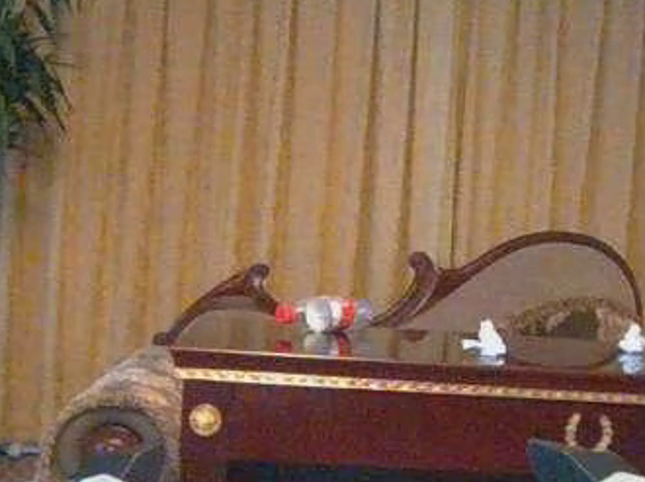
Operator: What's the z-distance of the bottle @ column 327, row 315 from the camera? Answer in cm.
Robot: Approximately 133.1 centimeters.
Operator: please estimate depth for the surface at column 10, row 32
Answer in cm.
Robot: The surface at column 10, row 32 sits about 240.0 centimeters away.
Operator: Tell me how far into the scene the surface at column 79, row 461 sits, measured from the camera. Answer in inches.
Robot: 66.3 inches.
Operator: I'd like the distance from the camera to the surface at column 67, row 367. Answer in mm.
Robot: 3111 millimeters from the camera.
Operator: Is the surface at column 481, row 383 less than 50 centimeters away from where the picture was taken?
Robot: No
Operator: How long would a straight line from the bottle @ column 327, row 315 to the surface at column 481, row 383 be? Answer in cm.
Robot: Approximately 34.3 centimeters.
